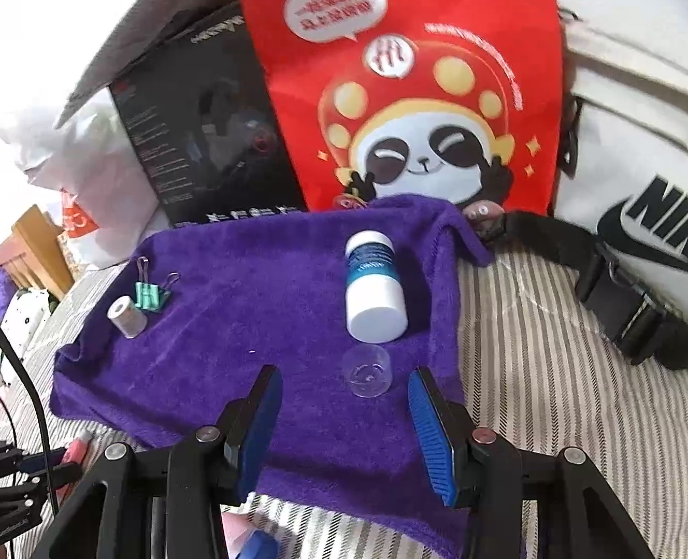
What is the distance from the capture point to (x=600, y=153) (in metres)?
0.164

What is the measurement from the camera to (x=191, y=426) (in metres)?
0.179

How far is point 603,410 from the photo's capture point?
0.422 feet

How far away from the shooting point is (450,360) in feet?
0.476

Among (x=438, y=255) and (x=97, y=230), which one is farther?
(x=97, y=230)

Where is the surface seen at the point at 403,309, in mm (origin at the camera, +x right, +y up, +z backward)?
(34, -17, -182)

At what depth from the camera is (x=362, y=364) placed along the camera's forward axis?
0.190 m

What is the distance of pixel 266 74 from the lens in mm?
214

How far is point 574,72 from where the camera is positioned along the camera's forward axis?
0.152m

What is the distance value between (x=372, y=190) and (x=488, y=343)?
152 mm

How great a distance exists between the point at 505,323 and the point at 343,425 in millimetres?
124

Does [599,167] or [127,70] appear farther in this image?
[127,70]

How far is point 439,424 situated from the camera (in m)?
0.075

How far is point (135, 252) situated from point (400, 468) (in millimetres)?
348

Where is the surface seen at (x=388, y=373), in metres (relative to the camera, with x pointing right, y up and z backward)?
(0.027, -0.056, -0.182)

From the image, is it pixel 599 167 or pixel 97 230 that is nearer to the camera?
pixel 599 167

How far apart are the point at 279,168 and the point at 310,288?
0.129 m

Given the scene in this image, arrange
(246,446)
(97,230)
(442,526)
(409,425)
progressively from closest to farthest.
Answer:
1. (246,446)
2. (442,526)
3. (409,425)
4. (97,230)

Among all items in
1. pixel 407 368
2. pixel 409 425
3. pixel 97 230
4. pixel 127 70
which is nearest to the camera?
pixel 409 425

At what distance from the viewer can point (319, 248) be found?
0.271 m

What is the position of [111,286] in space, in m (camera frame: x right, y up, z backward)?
(-0.250, -0.005, -0.276)

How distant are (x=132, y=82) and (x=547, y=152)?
1.327ft

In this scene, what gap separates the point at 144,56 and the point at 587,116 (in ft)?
1.314
